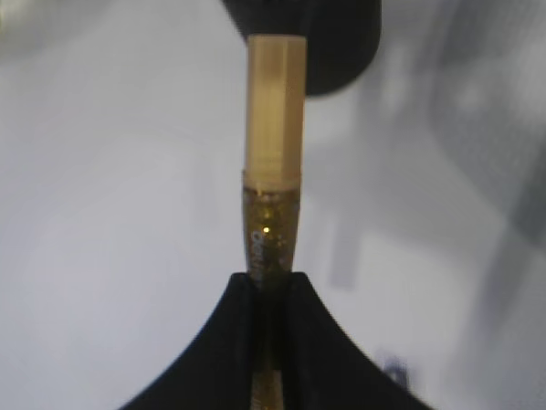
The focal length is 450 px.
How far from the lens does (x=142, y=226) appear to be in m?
0.285

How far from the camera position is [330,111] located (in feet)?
0.857

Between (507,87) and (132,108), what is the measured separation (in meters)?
0.223

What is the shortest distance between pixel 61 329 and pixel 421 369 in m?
0.221

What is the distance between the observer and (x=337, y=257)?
0.836ft

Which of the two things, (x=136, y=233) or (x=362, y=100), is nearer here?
(x=362, y=100)

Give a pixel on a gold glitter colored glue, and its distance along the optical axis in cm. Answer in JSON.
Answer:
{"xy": [273, 127], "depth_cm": 9.4}

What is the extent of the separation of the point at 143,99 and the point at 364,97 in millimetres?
141

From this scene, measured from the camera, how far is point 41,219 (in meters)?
0.304

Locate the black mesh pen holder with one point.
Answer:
(332,45)

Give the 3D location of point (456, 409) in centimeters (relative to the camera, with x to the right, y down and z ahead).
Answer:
(9.4, 10.4, 23.4)

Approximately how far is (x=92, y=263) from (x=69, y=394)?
0.082m

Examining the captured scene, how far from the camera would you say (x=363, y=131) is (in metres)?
0.256

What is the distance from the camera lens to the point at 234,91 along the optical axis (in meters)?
0.276

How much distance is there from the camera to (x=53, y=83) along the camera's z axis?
30.8 centimetres

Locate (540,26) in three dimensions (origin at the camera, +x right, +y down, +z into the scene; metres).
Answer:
(0.141, -0.094, 0.236)

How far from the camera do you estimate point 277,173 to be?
9.7cm

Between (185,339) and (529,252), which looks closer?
(529,252)

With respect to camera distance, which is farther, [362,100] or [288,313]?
[362,100]
